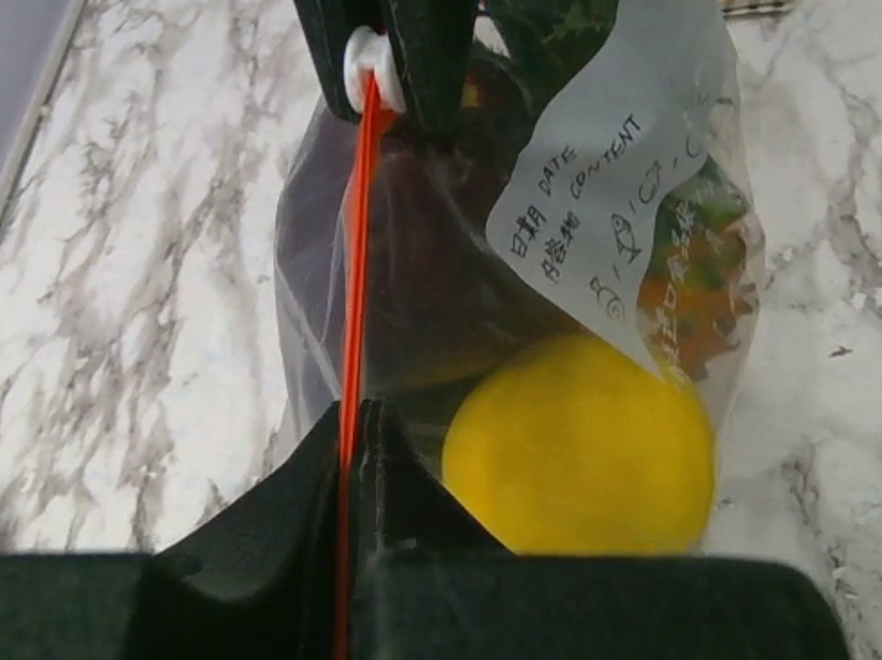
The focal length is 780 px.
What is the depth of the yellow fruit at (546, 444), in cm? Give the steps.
True size ≈ 6.5 cm
Endpoints: (445, 444), (713, 444)
Size in the image = 713 - 445 = 268 px
Distance from the camera = focal length · true size / size in the image = 780 · 6.5 / 268 = 18.9 cm
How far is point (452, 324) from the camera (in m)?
0.171
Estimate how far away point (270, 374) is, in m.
0.471
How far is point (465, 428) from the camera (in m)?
0.185
